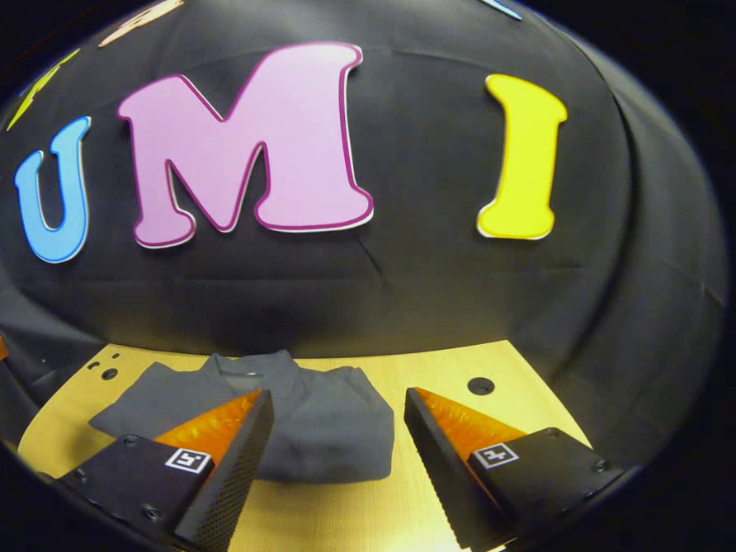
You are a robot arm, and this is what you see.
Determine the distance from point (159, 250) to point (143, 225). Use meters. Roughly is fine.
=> The distance is about 0.05 m.
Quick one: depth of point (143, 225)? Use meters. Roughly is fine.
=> Roughly 0.28 m from the viewpoint.
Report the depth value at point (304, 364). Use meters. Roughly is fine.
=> The depth is 0.50 m.
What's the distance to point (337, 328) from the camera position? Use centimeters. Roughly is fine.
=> Estimated at 46 cm.
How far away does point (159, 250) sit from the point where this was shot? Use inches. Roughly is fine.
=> It's about 12 in away.
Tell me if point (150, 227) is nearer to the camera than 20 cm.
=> no
